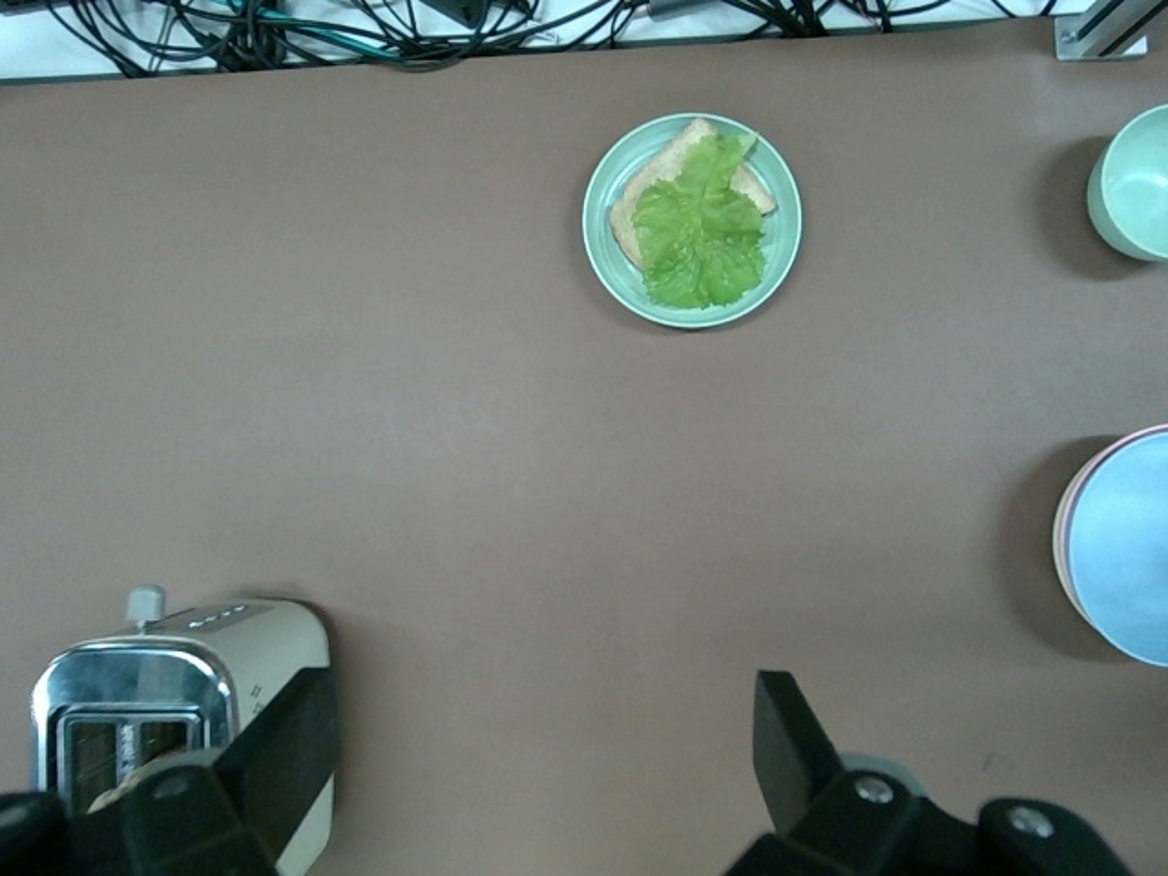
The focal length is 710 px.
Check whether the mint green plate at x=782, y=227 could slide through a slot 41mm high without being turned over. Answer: Yes.
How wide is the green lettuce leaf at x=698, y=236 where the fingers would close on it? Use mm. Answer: 109mm.
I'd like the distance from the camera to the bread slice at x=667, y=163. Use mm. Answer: 636mm.
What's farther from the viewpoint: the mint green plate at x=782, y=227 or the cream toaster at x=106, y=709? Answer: The mint green plate.
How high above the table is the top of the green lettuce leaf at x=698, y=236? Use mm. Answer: 41mm.
